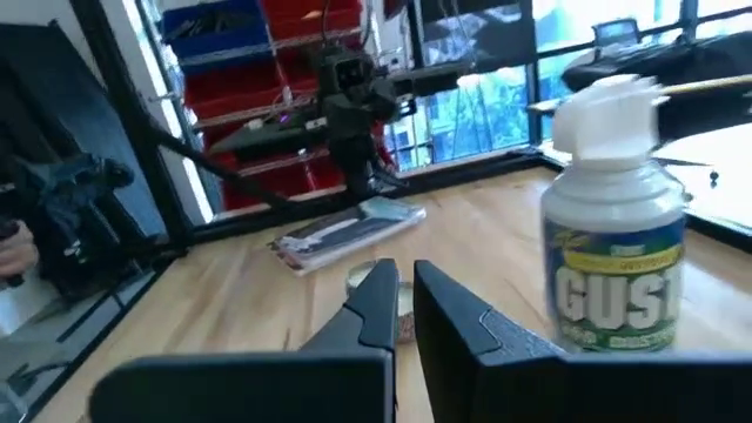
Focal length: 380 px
Q1. Quick one: lateral offset from the jaws to the spray can? [mm] Return JSON. Positive means right.
A1. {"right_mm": 100}

Q2. I need the approach-axis distance from the fingertips to the spray can. [mm] Return JSON.
A2. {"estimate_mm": 70}

